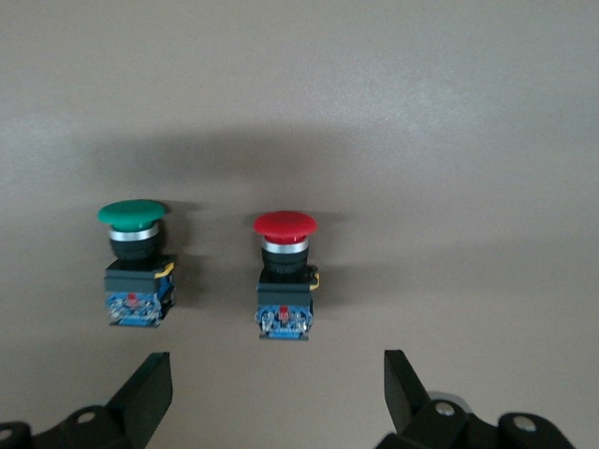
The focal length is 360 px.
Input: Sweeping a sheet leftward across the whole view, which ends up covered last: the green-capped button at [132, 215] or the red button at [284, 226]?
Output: The green-capped button.
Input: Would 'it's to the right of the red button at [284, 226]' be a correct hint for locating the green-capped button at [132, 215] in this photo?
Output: No.
